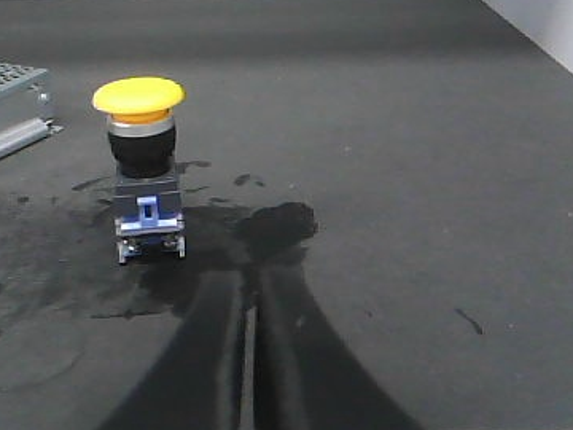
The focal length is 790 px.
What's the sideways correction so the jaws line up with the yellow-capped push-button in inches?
left: 1.7
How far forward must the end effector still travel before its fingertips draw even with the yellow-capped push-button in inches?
8.5
